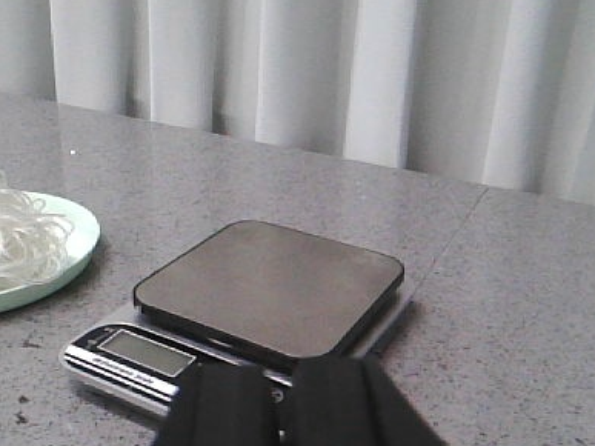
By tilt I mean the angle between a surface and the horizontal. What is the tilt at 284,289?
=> 1°.
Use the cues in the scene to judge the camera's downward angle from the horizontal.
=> 24°.
